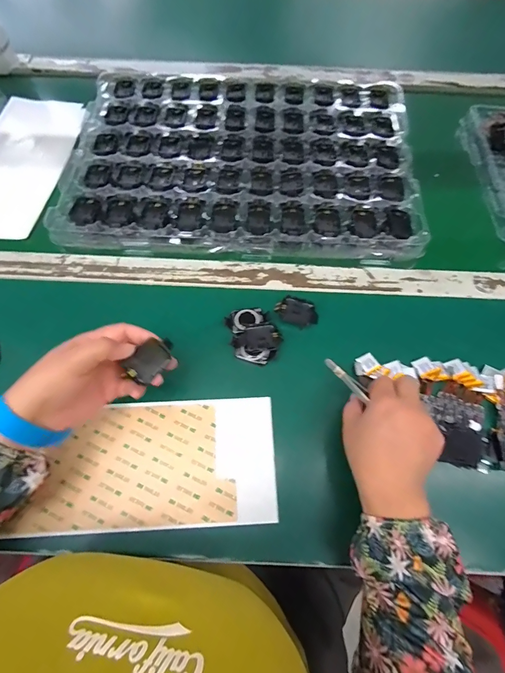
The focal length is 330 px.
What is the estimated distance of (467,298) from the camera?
43.4cm

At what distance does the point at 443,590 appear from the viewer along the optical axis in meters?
0.252

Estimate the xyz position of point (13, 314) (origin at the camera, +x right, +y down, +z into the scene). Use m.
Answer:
(-0.297, -0.027, 0.415)

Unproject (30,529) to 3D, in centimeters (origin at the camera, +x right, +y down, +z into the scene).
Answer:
(-21.5, 18.6, 32.2)

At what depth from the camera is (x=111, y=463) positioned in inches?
13.75

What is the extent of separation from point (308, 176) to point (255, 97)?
180 mm

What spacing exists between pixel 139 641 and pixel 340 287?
0.388 m

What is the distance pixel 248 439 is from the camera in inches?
14.19

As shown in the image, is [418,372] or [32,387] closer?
[32,387]

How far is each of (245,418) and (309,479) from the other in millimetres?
97

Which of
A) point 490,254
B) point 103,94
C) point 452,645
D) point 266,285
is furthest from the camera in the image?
point 103,94

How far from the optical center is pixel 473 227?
0.500 m

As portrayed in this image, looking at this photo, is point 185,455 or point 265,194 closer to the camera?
point 185,455

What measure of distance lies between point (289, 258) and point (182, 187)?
0.584 ft

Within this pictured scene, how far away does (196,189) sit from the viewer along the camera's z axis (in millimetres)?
463

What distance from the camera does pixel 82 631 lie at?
200 millimetres

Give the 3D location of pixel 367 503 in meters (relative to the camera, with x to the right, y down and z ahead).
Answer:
(0.099, 0.144, 0.287)

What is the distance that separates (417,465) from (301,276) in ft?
0.850

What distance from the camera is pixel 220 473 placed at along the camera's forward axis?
347mm

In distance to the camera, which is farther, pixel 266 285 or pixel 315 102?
pixel 315 102

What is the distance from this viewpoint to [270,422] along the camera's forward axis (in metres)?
0.366

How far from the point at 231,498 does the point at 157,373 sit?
14.8 centimetres

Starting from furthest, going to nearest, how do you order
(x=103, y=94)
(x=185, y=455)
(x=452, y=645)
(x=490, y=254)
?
(x=103, y=94), (x=490, y=254), (x=185, y=455), (x=452, y=645)
